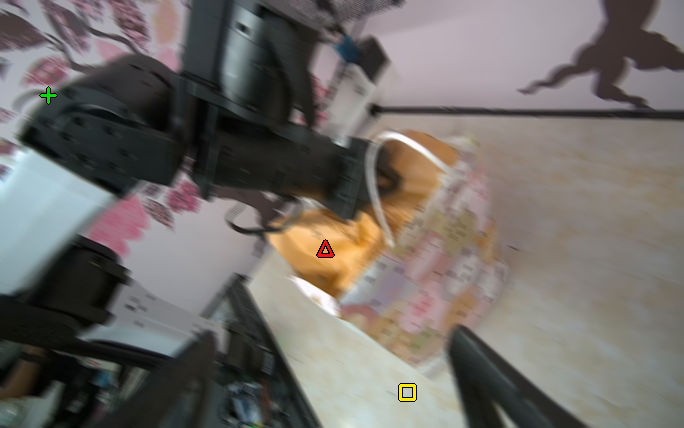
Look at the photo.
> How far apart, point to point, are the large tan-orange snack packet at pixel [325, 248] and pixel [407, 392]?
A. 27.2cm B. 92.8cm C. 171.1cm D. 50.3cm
A
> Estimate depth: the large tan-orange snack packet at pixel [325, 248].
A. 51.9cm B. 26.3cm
B
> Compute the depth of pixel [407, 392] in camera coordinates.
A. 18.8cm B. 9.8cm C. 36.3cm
C
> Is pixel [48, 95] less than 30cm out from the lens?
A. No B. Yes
B
